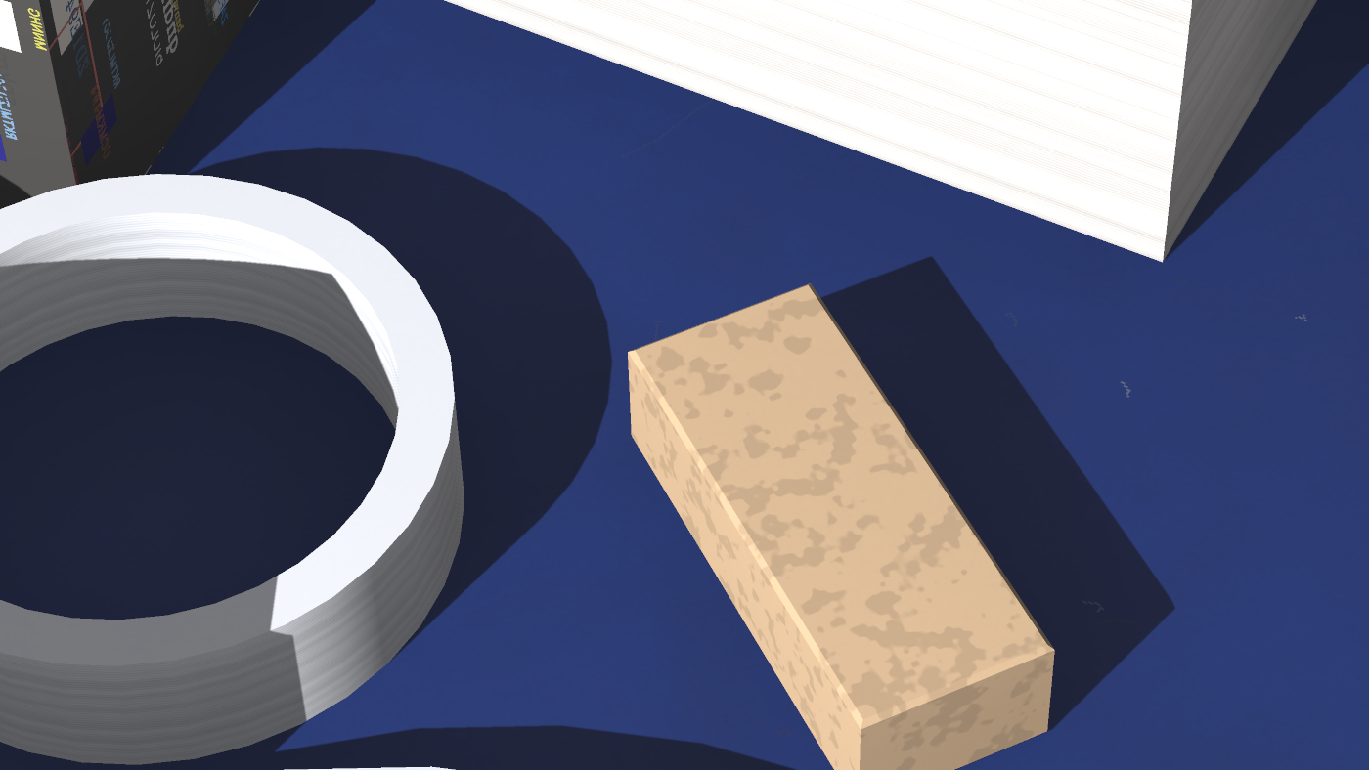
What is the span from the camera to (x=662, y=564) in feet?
1.92

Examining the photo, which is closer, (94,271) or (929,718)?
(929,718)

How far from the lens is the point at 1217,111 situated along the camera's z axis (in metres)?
0.62

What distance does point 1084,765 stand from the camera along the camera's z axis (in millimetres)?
560

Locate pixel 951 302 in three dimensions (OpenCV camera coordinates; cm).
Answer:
(4.1, -1.3, 61.6)

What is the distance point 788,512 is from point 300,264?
0.288ft

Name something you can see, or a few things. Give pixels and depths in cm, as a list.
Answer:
- box (838,540): 56.0 cm

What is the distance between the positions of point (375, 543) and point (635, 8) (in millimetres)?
121

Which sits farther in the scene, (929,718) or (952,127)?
(952,127)

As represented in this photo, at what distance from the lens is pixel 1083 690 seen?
568mm

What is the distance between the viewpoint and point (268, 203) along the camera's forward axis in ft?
1.97

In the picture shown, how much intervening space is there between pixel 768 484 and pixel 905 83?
3.30 inches

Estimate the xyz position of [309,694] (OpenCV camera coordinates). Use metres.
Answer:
(-0.053, 0.044, 0.563)

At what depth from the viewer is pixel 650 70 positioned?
64.7cm

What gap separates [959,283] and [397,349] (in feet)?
0.31

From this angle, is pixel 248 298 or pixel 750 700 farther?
pixel 248 298

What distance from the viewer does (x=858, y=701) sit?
1.778 feet

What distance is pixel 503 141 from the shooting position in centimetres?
63.9
